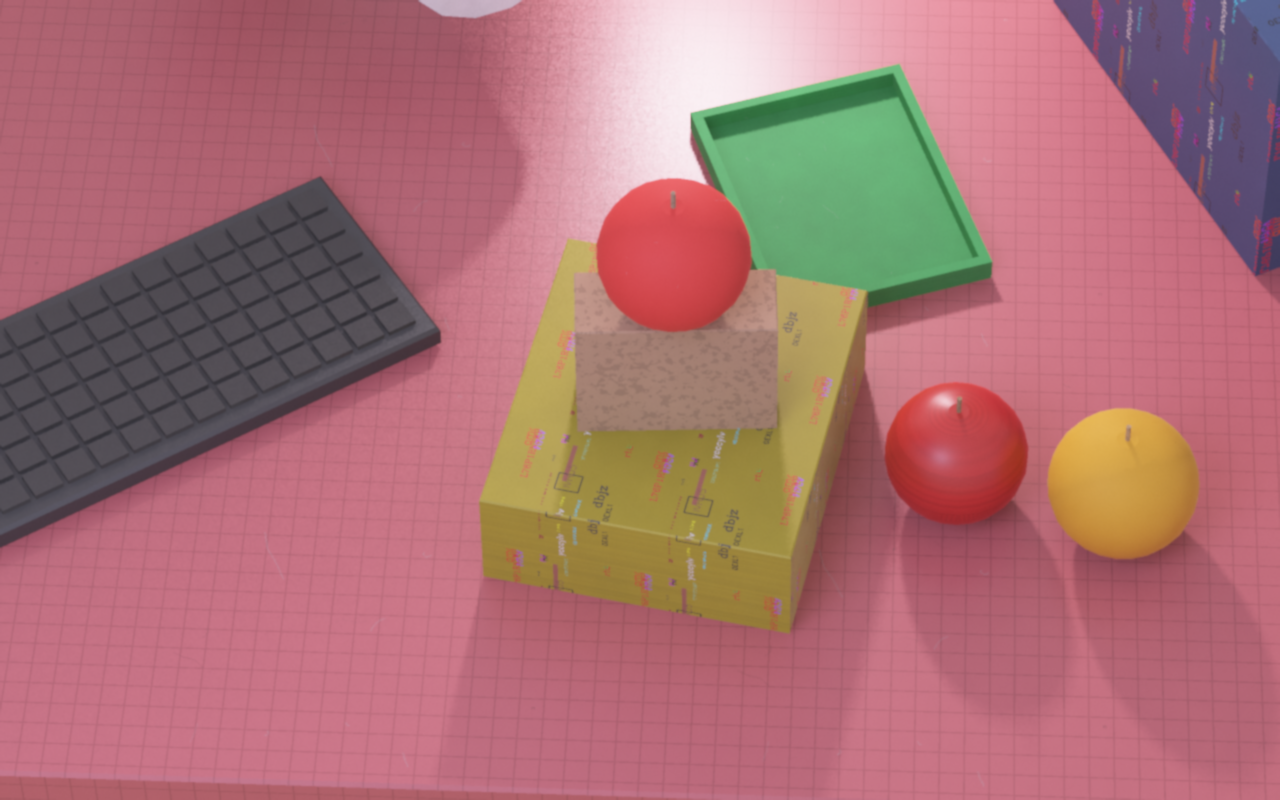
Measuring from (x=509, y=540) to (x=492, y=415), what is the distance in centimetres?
11.7

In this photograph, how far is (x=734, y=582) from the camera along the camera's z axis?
102.02 inches

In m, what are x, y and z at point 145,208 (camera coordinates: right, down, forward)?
(-0.268, -0.104, 2.804)

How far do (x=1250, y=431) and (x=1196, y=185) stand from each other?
166mm

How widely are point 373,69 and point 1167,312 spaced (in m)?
0.466

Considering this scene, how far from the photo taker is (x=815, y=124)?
2.833 meters

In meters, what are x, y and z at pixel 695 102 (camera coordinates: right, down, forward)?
(0.031, -0.164, 2.849)

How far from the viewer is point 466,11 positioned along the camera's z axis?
2.814 m

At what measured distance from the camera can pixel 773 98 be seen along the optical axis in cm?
283.3

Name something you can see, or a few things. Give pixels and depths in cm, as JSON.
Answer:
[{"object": "keyboard", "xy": [192, 351], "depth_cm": 271.6}]

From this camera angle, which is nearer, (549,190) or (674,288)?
(674,288)

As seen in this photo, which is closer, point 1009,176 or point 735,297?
point 735,297

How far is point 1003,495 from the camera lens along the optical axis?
262.5 centimetres

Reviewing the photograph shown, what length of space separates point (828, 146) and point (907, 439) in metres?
0.259

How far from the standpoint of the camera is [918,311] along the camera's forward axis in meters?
2.750

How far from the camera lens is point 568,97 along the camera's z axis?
2853mm

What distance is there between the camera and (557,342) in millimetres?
2657
